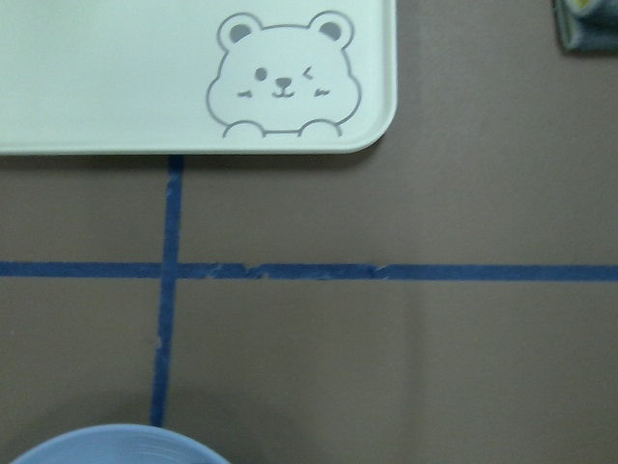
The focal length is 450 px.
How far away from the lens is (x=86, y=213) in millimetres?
293

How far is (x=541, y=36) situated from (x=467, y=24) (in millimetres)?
49

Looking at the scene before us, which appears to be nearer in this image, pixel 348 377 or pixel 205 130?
pixel 348 377

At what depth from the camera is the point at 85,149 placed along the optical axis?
0.293 m

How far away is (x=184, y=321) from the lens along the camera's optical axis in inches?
11.02

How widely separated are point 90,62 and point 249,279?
18.7 cm

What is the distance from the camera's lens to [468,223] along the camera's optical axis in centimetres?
28.2

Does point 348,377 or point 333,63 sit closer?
point 348,377

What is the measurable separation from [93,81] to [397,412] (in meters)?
0.292

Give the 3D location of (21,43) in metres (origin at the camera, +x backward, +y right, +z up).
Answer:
(-0.311, -0.202, 0.131)

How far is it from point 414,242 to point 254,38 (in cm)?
17.4

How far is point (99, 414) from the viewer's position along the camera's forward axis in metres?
0.273

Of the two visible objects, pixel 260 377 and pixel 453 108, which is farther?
pixel 453 108

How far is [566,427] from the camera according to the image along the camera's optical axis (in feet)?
0.857

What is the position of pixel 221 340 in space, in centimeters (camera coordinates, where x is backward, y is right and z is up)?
(-27.7, -5.5, -6.8)

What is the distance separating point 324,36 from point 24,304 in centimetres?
26.3

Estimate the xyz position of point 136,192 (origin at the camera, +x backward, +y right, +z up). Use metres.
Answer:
(-0.293, -0.114, 0.025)

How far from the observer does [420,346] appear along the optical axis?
10.73 inches

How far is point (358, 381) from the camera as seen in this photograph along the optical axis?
0.890 ft

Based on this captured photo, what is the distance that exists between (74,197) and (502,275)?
0.279 meters

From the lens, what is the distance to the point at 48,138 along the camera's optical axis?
298 mm
